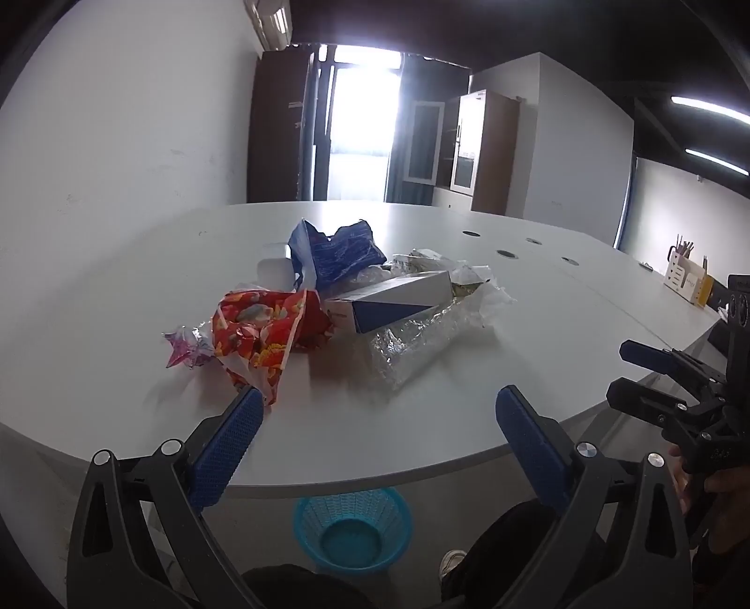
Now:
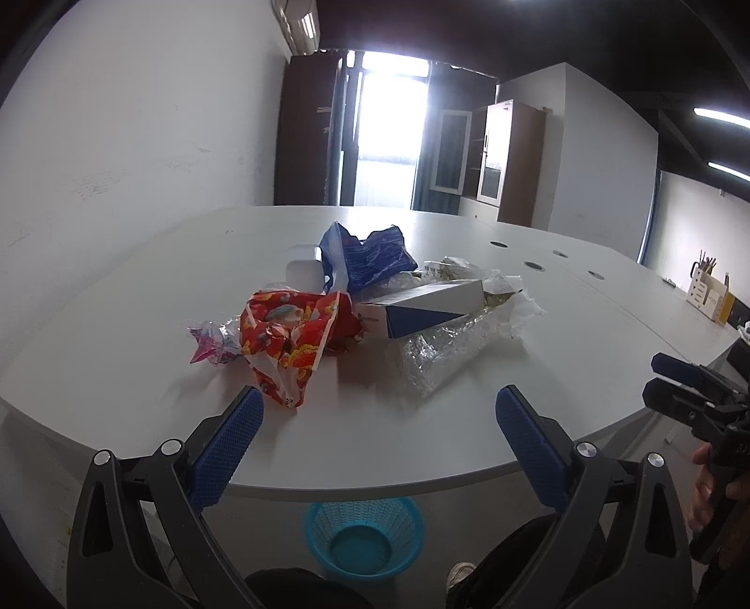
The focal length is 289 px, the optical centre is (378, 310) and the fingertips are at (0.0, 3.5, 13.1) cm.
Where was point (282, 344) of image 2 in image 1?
[252, 344]
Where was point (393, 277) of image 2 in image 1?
[362, 271]
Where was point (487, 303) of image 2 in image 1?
[456, 294]
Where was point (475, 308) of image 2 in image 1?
[443, 300]
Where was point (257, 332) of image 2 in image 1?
[228, 334]
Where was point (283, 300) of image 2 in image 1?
[253, 300]
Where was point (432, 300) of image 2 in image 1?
[399, 293]
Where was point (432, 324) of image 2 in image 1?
[400, 317]
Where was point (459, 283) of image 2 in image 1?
[426, 275]
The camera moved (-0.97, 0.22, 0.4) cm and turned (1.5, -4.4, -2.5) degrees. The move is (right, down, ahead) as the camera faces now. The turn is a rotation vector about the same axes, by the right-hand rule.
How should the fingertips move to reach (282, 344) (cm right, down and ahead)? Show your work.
In image 1: (252, 344)
Lens distortion: small
With the camera's turn undone = (252, 344) rotated by (-1.5, 4.4, 2.5) degrees = (276, 346)
Shift in x = 276 - 282 = -6 px, too small to triangulate
Estimated depth ~ 20.7 cm
Right of the camera ~ -7.2 cm
Down from the camera ~ 2.6 cm
Offset = (right, down, depth) - fingertips = (-7.2, 2.6, 20.7) - (0.0, 3.5, 13.1) = (-7.2, -0.9, 7.6) cm
Would closing now pinch that exact spot? no
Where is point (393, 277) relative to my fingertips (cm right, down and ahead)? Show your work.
In image 1: (362, 271)
Lens distortion: small
With the camera's turn undone = (362, 271) rotated by (-1.5, 4.4, 2.5) degrees = (386, 279)
Shift in x = 386 - 393 = -7 px, too small to triangulate
Estimated depth ~ 35.8 cm
Right of the camera = (x - centre x) * depth / focal length = (393 - 378) * 35.8 / 289 = 1.9 cm
Down from the camera = (y - centre y) * depth / focal length = (277 - 310) * 35.8 / 289 = -4.1 cm
Offset = (right, down, depth) - fingertips = (1.9, -4.1, 35.8) - (0.0, 3.5, 13.1) = (1.9, -7.6, 22.7) cm
Would closing now pinch that exact spot? no
